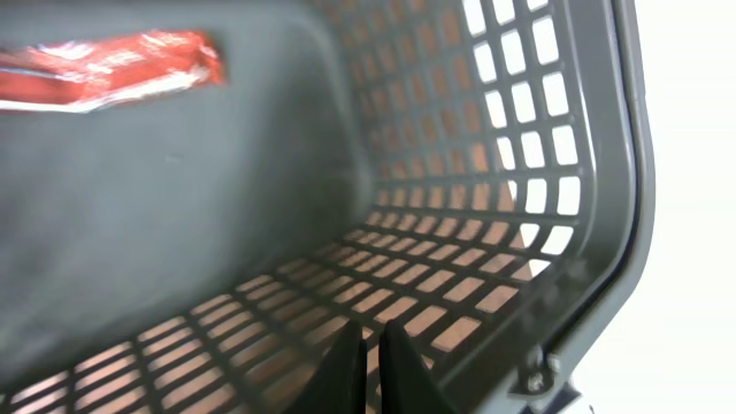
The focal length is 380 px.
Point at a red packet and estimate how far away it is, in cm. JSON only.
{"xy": [73, 76], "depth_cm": 25.2}
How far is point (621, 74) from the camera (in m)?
0.20
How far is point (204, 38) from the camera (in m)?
0.30
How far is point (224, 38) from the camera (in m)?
0.31
